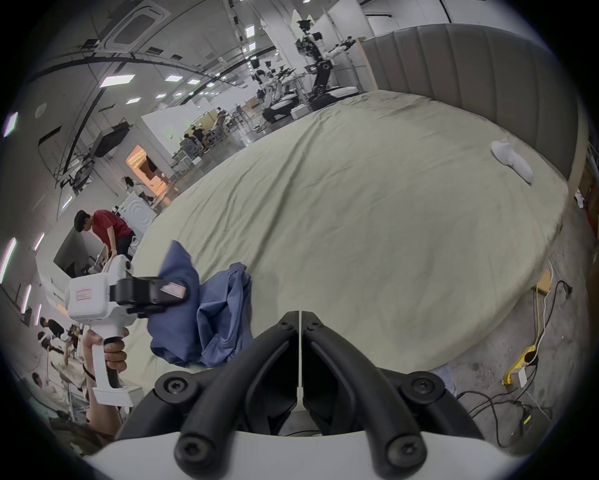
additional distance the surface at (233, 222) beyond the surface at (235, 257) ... 0.09 m
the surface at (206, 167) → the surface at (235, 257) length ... 4.44 m
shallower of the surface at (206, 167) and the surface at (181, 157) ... the surface at (206, 167)
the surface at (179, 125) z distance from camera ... 5.16 m
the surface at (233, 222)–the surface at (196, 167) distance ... 5.68 m
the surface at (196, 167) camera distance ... 4.66 m
